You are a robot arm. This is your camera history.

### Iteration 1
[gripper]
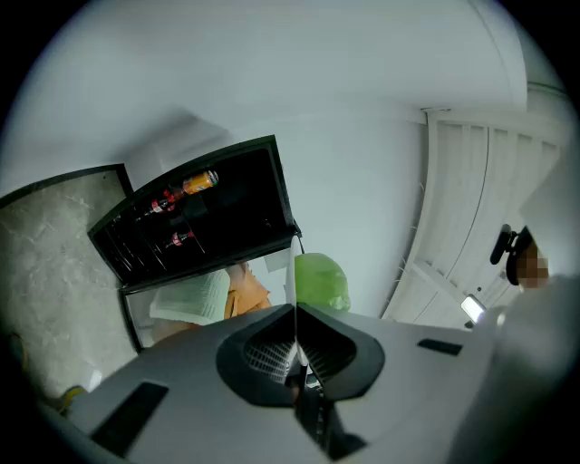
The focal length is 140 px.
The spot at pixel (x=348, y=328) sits 57 mm from the camera.

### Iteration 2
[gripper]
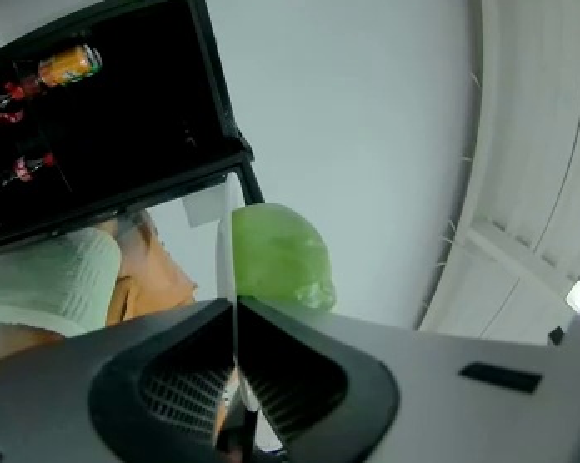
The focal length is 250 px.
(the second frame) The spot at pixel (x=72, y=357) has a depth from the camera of 49 mm.
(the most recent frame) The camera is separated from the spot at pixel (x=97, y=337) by 60 mm.
